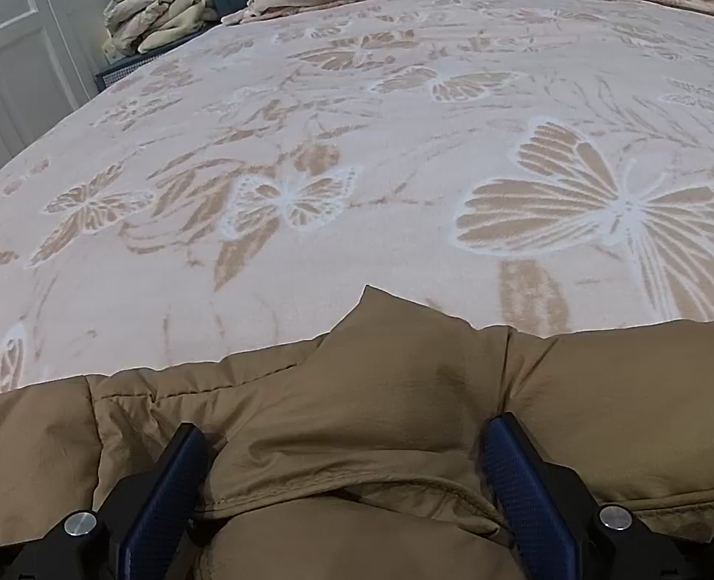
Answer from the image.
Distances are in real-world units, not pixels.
- distance the spot at pixel 189,142 to the spot at pixel 513,108: 22.3 cm
- the spot at pixel 231,437 depth estimate: 10.8 cm
- closer: the spot at pixel 189,142 or the spot at pixel 571,234: The spot at pixel 571,234
- closer one (the spot at pixel 191,541, the spot at pixel 531,21): The spot at pixel 191,541
- direct distance the spot at pixel 531,21–the spot at pixel 121,223: 49.1 cm
- real distance the spot at pixel 571,234 to the spot at pixel 191,541: 15.7 cm
- the spot at pixel 513,108 depth estimate: 25.0 cm
- lens-to-spot at pixel 121,223 distance: 23.4 cm
